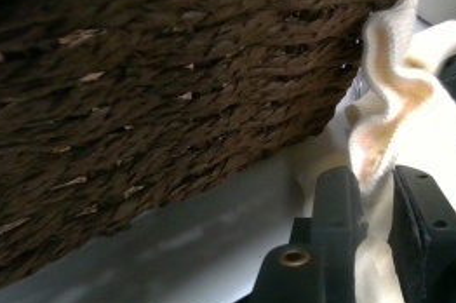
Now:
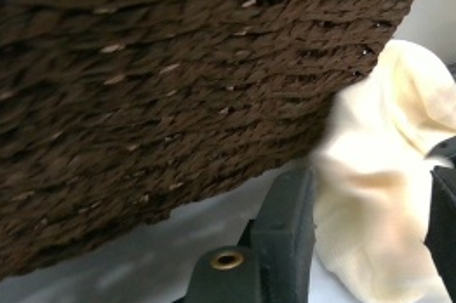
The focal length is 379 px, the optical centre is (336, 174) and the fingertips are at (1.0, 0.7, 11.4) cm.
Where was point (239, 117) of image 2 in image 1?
[207, 104]
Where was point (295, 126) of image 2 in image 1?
[284, 109]
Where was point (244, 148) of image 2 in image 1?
[220, 140]
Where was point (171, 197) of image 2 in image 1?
[127, 205]
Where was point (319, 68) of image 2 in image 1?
[311, 36]
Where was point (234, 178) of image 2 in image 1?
[210, 176]
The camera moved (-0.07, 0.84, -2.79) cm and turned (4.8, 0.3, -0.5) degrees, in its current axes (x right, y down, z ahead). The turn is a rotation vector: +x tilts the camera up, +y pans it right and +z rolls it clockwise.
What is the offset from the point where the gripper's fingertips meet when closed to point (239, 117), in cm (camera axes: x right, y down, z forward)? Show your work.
In image 1: (207, 104)
Lens distortion: small
With the camera's turn undone = (207, 104) rotated by (-4.8, -0.3, 0.5) degrees = (207, 135)
Disparity in x = 207 - 239 = -32 px
Pixels from centre = 207 - 336 = -129 px
Depth = (focal length * move right - pixels from centre * move ahead) / disparity = (379 * (-0.07) - (-129) * (-2.79)) / (-32) = (-26.53 - 359.91) / (-32) = -386.44 / (-32) = 12.1 cm
Right of the camera = (x - centre x) * depth / focal length = (239 - 336) * 12.1 / 379 = -3.1 cm
Down from the camera = (y - centre y) * depth / focal length = (117 - 174) * 12.1 / 379 = -1.8 cm
From the fingertips = (right, down, depth) - fingertips = (-3.1, -1.8, 12.1) - (1.0, 0.7, 11.4) = (-4.1, -2.5, 0.7) cm
If I closed now, would that point be between the fingertips? no
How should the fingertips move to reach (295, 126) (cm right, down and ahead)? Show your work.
In image 1: (284, 109)
Lens distortion: small
With the camera's turn undone = (284, 109) rotated by (-4.8, -0.3, 0.5) degrees = (283, 141)
Disparity in y = 141 - 126 = 15 px
Pixels from centre = 141 - 174 = -33 px
Depth = (focal length * move down - pixels from centre * move ahead) / disparity = (379 * 0.84 - (-33) * (-2.79)) / 15 = (318.36 - 92.07) / 15 = 226.29 / 15 = 15.1 cm
Right of the camera = (x - centre x) * depth / focal length = (295 - 336) * 15.1 / 379 = -1.6 cm
Down from the camera = (y - centre y) * depth / focal length = (126 - 174) * 15.1 / 379 = -1.9 cm
From the fingertips = (right, down, depth) - fingertips = (-1.6, -1.9, 15.1) - (1.0, 0.7, 11.4) = (-2.6, -2.6, 3.7) cm
If I closed now, would that point be between the fingertips? no
